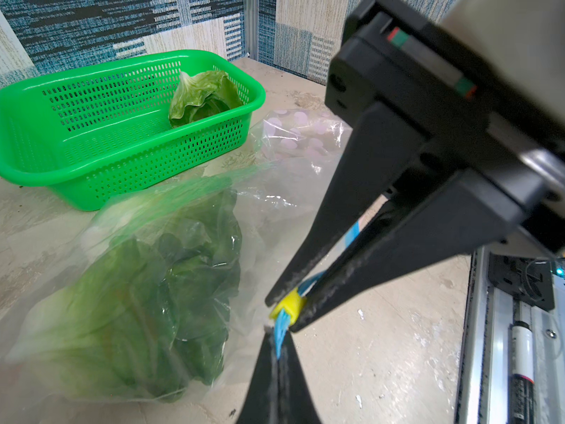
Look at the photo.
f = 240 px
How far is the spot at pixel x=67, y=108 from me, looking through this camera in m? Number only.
0.408
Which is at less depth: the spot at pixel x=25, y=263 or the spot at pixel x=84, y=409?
spot at pixel x=84, y=409
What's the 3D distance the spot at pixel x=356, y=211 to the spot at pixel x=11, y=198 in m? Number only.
0.500
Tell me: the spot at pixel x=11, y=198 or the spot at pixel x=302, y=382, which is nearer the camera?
spot at pixel x=302, y=382
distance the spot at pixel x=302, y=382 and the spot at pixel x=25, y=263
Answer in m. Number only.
0.389
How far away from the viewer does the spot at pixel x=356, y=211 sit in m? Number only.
0.086
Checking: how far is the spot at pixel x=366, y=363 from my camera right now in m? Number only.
0.256
